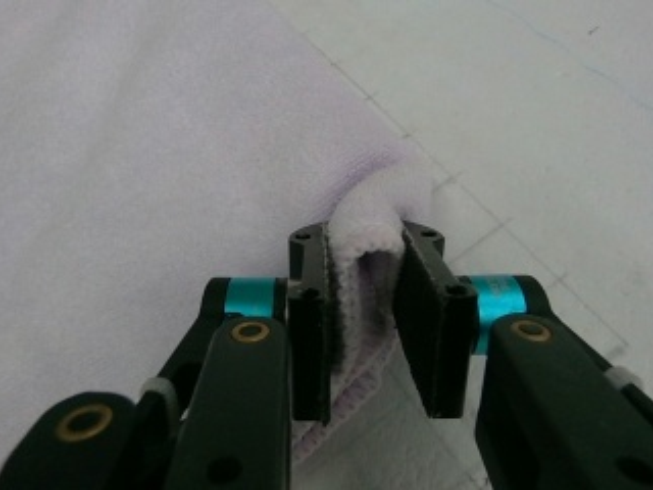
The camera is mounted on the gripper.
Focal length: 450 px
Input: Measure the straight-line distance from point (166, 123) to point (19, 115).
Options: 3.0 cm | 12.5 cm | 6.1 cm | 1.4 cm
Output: 6.1 cm
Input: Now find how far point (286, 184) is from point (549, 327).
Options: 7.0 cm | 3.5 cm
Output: 7.0 cm
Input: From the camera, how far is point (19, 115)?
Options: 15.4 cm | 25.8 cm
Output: 15.4 cm
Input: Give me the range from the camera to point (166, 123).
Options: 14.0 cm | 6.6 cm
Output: 14.0 cm
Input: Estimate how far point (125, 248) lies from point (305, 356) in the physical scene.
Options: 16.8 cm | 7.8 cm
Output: 7.8 cm
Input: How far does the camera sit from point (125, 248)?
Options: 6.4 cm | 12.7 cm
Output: 12.7 cm
